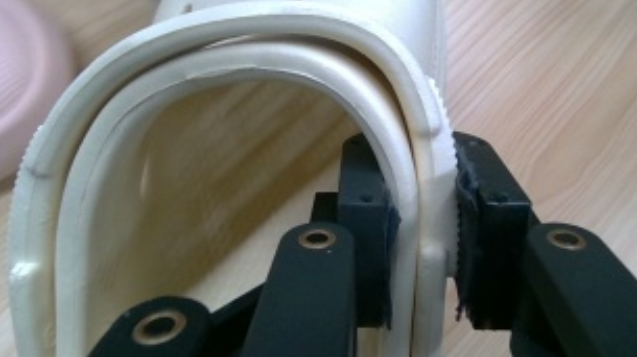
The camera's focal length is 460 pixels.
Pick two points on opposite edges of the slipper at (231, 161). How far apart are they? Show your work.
Actual size ~ 8.6 cm
Opposite edges: (24, 161), (454, 161)
Size in pixels = 454 - 24 = 430 px
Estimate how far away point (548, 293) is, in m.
0.066
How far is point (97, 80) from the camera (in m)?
0.087
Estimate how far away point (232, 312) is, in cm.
6.8
